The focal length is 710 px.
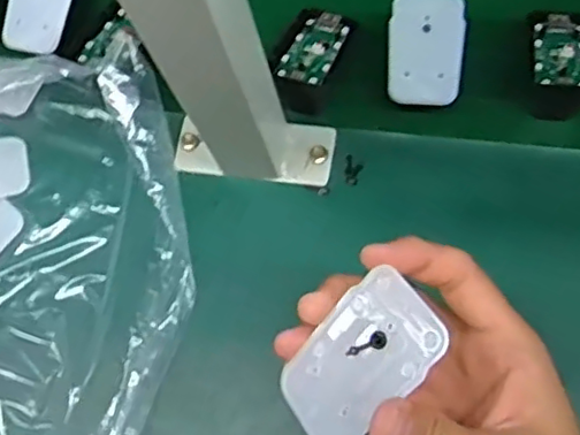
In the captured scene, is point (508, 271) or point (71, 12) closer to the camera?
point (508, 271)

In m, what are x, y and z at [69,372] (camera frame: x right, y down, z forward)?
(-0.125, 0.087, 0.412)

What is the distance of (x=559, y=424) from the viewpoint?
27.9 cm

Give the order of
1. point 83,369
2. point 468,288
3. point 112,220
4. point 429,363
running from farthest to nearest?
point 112,220
point 83,369
point 468,288
point 429,363

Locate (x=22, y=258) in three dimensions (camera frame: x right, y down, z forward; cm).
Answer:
(-16.5, 2.5, 44.7)

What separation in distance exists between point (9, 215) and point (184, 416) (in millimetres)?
170

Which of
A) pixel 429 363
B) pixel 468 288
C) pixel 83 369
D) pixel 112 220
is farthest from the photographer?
pixel 112 220

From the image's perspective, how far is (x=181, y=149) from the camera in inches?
18.06

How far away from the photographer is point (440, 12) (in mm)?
436

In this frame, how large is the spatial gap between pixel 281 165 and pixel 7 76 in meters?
0.20

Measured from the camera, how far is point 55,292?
17.40 inches

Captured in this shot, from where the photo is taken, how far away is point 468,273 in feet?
0.94

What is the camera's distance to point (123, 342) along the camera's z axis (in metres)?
0.41

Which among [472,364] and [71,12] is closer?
[472,364]

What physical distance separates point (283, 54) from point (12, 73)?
0.18 meters

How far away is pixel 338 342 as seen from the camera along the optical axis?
0.915 ft

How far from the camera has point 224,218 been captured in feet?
1.46

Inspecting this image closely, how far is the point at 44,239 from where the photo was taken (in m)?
0.45

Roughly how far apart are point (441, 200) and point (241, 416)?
0.17m

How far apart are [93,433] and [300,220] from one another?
0.557 ft

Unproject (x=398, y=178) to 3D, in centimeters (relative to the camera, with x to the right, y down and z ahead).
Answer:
(6.7, -2.4, 43.2)

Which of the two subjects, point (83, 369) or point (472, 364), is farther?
point (83, 369)

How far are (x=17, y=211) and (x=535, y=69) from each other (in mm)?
337
